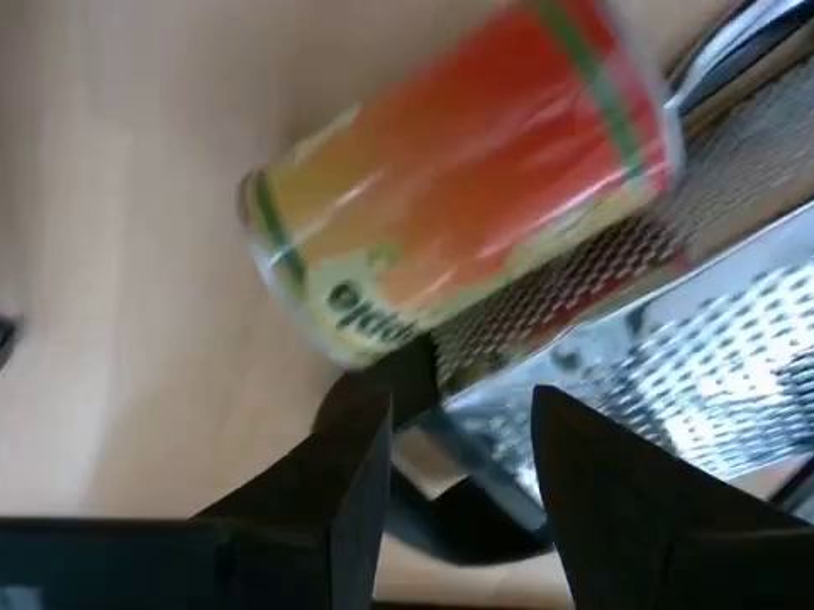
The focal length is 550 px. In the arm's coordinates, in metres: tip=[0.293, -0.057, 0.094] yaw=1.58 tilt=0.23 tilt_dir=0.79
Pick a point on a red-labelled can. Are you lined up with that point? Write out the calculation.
Red-labelled can: pixel (453, 178)
Where the gripper would land: (427, 323)
Error right in the picture ≈ 0.006 m
Error up in the picture ≈ 0.036 m
Picture right, in the arm's axes = (cos(yaw), sin(yaw)) = (cos(1.58), sin(1.58)) = (-0.009, 1.000)
Picture up, in the arm's axes = (-sin(yaw), cos(yaw)) = (-1.000, -0.009)
Move = error right · picture right + error up · picture up = 0.006 · (-0.009, 1.000) + 0.036 · (-1.000, -0.009) = (-0.036, 0.006) m
Goal = tip + move = (0.293, -0.057) + (-0.036, 0.006) = (0.257, -0.051) m
Distance to move = √((-0.036)² + 0.006²) = 0.036 m
Lined up (within 0.02 m)? 0.036 ≥ 0.02, so no
